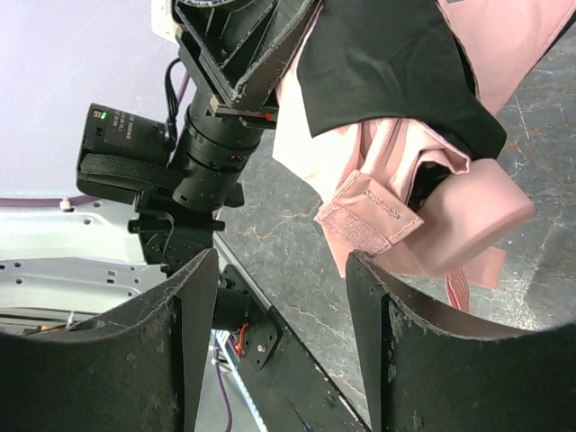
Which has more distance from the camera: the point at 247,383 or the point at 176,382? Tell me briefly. The point at 247,383 is the more distant one.
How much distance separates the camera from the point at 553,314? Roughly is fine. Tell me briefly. Roughly 255 millimeters from the viewpoint.
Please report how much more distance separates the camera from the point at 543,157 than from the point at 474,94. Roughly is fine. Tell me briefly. Roughly 155 millimeters farther from the camera.
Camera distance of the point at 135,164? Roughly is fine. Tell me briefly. Approximately 255 millimeters.
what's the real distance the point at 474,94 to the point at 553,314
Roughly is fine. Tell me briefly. Close to 209 millimeters.
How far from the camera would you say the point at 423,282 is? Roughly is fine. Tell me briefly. Approximately 341 millimeters.
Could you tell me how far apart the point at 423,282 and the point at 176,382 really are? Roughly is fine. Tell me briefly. I get 298 millimeters.
